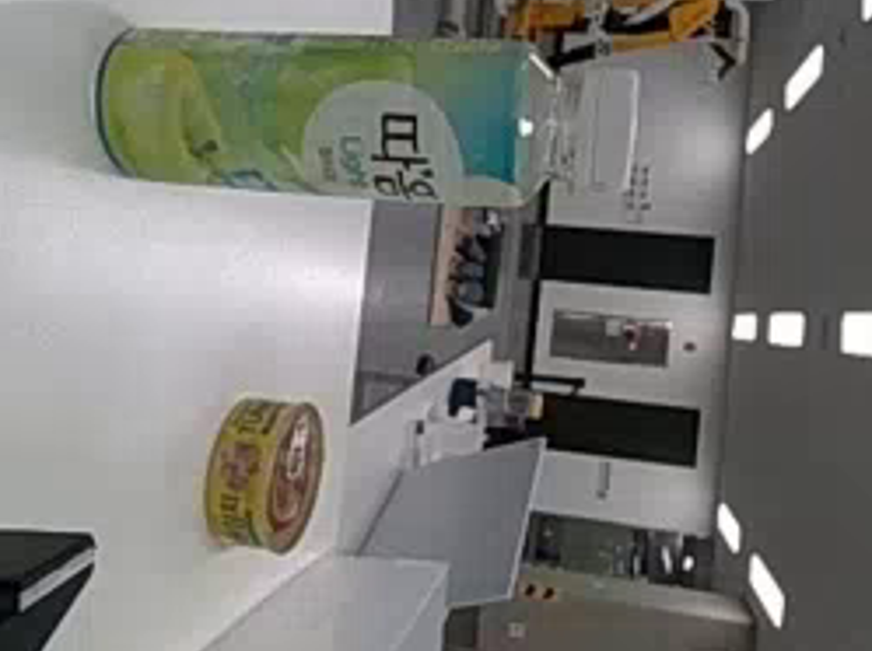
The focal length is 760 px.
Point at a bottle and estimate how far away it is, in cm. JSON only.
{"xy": [330, 117], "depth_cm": 24.1}
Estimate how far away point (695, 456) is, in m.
10.204
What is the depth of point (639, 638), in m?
7.415
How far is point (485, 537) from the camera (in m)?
0.933
